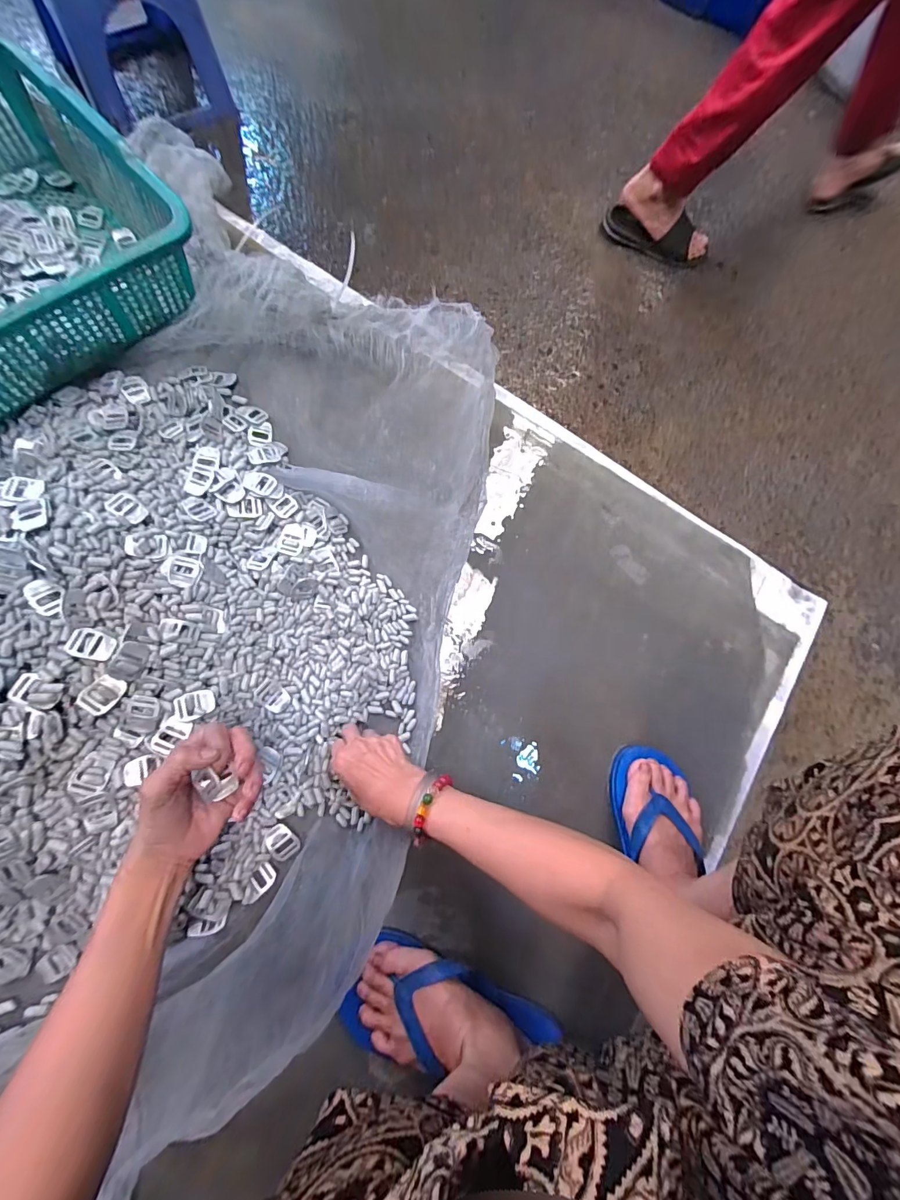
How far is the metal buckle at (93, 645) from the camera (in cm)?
45.9
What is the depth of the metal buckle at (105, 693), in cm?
45.3
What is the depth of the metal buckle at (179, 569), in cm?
51.8
